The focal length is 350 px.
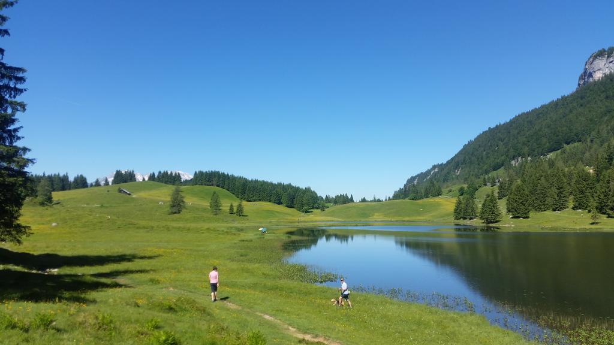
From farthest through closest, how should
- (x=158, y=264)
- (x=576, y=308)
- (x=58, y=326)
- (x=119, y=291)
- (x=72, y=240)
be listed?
(x=72, y=240)
(x=158, y=264)
(x=576, y=308)
(x=119, y=291)
(x=58, y=326)

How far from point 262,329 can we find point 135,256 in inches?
1572

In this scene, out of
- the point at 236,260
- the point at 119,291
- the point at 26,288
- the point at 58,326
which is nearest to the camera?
the point at 58,326

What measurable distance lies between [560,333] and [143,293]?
104ft

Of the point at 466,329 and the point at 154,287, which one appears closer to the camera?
the point at 466,329

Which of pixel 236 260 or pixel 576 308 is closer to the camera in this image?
pixel 576 308

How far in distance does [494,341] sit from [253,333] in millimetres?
17982

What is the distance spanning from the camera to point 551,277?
44875mm

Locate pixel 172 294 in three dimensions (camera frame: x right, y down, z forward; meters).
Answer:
(-10.44, 9.55, 26.91)

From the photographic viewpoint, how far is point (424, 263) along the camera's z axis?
197 ft

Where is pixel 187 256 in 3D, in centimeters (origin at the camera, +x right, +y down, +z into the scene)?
(-1943, 1375, 5638)

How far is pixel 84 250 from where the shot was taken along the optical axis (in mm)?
55875

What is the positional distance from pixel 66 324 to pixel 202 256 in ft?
149

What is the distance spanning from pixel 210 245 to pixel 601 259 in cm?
7138

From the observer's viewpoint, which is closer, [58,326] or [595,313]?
[58,326]

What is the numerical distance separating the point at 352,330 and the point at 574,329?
1839cm

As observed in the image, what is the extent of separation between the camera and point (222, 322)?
21.5m

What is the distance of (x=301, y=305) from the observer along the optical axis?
30.6 meters

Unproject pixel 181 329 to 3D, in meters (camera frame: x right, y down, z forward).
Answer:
(-6.26, 7.85, 17.30)

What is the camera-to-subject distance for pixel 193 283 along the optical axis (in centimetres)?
3622

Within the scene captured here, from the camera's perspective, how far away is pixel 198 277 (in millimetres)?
40719

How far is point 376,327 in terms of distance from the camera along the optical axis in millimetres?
25891

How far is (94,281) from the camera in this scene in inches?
1231
